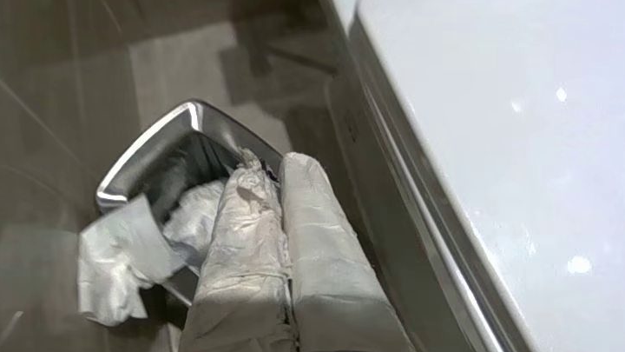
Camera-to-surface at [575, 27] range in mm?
449 millimetres
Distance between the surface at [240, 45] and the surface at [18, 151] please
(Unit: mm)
617 millimetres
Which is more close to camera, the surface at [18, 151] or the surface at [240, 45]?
the surface at [18, 151]
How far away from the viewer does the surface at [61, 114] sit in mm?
565 millimetres
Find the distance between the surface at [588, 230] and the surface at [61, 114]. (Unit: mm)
484 millimetres
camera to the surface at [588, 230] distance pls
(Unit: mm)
396 millimetres
